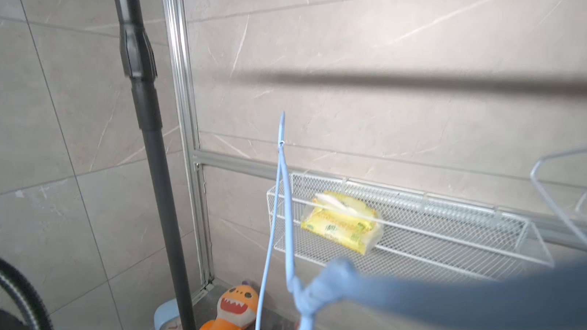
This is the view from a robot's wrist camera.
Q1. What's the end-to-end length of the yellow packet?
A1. 12.8 cm

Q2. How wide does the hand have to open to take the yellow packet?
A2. 8.9 cm

